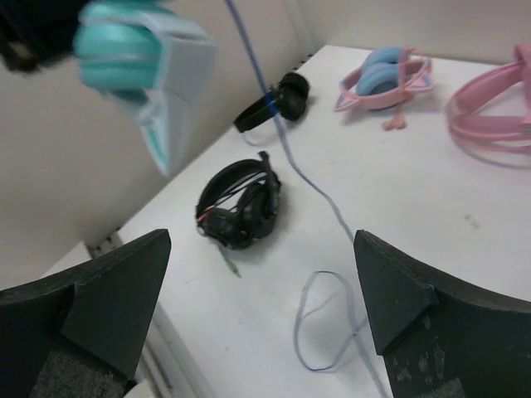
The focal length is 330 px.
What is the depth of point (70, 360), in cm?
7.9
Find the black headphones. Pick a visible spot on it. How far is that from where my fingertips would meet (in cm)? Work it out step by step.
Where the fingertips would meet: pixel (259, 238), depth ≈ 14.9 cm
Black headphones: pixel (250, 220), depth ≈ 49.0 cm
Forward = object depth − fingertip depth = 49.0 − 14.9 = 34.1 cm
Right of the fingertips ≈ -2.8 cm
Down from the fingertips ≈ 1.6 cm
Straight-line distance = √(forward² + right² + down²) = √(34.1² + (-2.8)² + 1.6²) = 34.3 cm
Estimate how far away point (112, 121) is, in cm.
67.1
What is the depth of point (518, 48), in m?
0.459
